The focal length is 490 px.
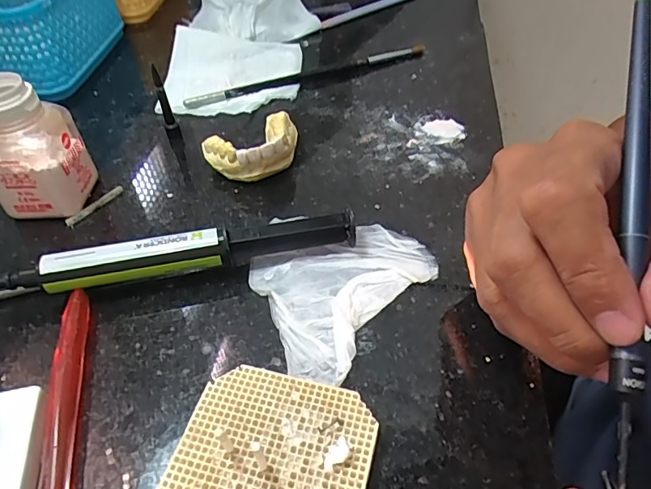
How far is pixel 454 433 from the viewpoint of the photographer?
0.18m

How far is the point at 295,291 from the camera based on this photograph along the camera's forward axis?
0.23m

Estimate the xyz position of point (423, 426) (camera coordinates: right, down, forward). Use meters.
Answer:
(0.036, 0.068, 0.182)

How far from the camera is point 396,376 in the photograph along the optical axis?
7.73 inches

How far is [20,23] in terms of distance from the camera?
1.018 feet

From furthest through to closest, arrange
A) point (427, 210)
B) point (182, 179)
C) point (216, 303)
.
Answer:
point (182, 179)
point (427, 210)
point (216, 303)

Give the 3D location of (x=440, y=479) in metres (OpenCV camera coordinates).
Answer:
(0.040, 0.082, 0.169)

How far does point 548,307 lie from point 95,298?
0.19 metres

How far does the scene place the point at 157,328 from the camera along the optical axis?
21.5 cm

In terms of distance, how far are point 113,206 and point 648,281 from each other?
25.0 centimetres

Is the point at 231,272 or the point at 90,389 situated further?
the point at 231,272

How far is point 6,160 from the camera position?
0.777 ft

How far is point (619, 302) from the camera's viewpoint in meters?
0.13

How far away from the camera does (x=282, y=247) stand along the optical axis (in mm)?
231

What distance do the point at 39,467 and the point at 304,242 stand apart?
0.13 m

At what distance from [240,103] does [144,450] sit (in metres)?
0.23

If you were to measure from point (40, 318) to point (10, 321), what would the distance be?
0.01m

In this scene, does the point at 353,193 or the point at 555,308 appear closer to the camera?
the point at 555,308

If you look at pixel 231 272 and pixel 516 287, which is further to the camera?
pixel 231 272

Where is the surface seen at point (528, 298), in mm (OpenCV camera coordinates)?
(60, 16, 146)

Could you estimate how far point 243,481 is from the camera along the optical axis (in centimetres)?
16.1

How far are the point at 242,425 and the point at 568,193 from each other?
13.0cm

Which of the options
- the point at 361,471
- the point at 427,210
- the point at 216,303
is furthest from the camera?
the point at 427,210
